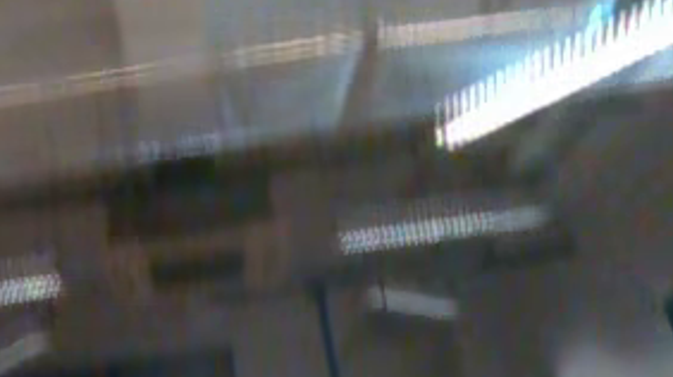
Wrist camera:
If I'm looking through this camera, how far away is the point at column 495, row 125, in mm? Number only.
937
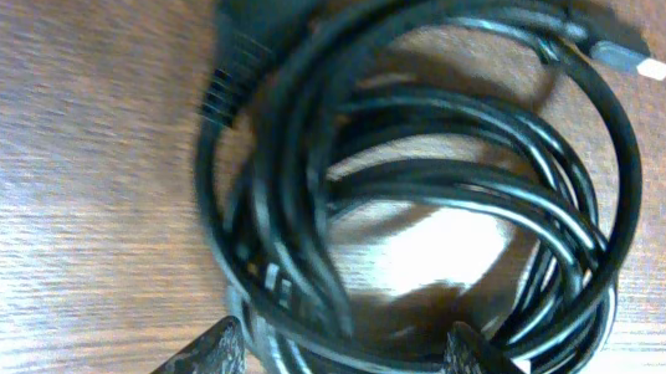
If I'm looking through this camera, how far away is the point at column 508, row 228, in mm? Number only.
142
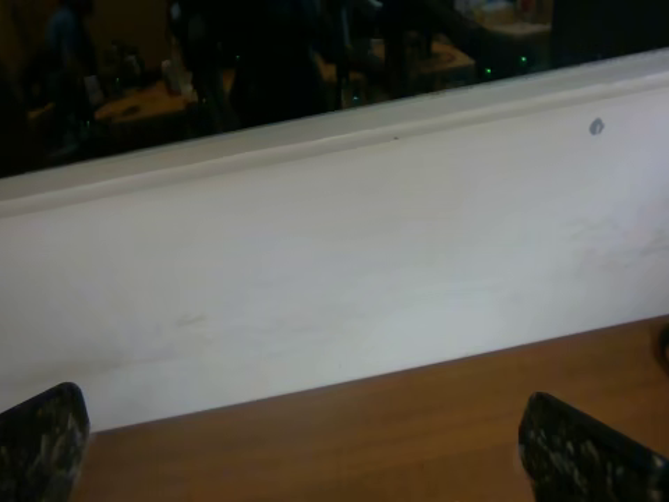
If I'm looking through this camera, how far away is the point at column 52, row 357, in mm? Number only.
575
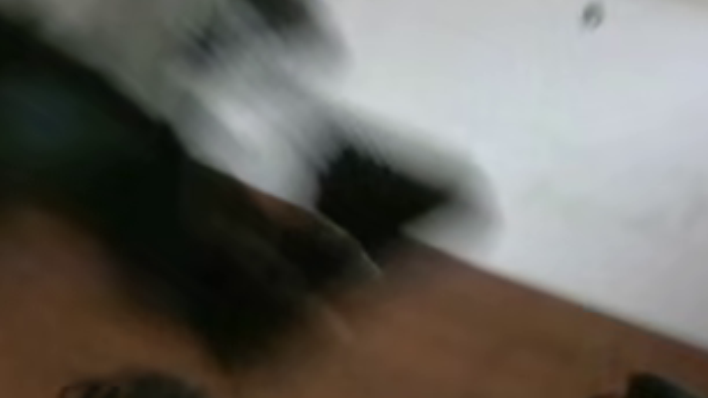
If I'm looking through this camera, how far away is the point at column 26, row 271, in mm? Number only.
743
